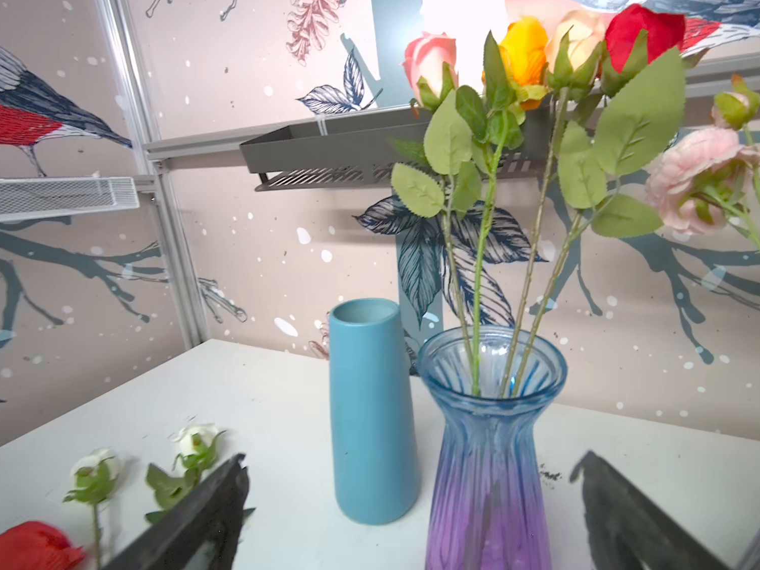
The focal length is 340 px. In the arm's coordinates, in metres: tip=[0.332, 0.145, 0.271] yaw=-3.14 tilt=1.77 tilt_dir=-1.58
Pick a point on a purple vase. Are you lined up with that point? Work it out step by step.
Purple vase: at (488, 480)
Going straight down, the gripper lands: below the picture
Offset right in the picture: about 0.047 m
Offset up in the picture: about 0.106 m
Picture right, in the arm's axes = (cos(yaw), sin(yaw)) = (cos(-3.14), sin(-3.14)) = (-1.000, -0.002)
Picture up, in the arm's axes = (-sin(yaw), cos(yaw)) = (0.002, -1.000)
Move = offset right * picture right + offset up * picture up = 0.047 * (-1.000, -0.002) + 0.106 * (0.002, -1.000) = (-0.047, -0.106) m
Goal = tip + move = (0.332, 0.145) + (-0.047, -0.106) = (0.285, 0.039) m
Distance to move = sqrt((-0.047)^2 + (-0.106)^2) = 0.116 m
Lined up (within 0.02 m)? 0.116 >= 0.02, so no
